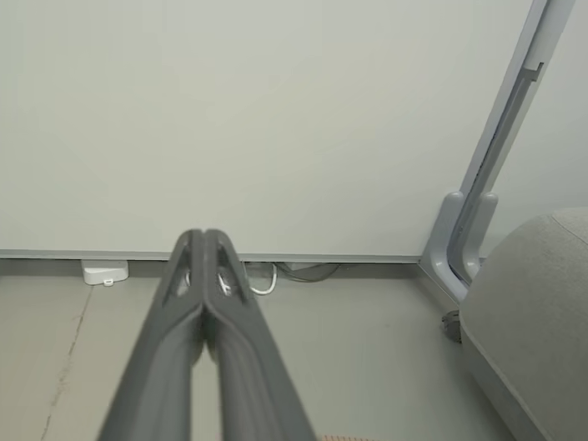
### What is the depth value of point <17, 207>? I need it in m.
0.685 m

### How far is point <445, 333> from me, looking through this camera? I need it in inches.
34.9 in

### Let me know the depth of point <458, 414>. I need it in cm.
71.9 cm

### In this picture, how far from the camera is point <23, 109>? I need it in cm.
60.4 cm

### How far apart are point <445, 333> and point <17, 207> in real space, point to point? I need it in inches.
34.5 in

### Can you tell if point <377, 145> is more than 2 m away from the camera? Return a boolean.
false

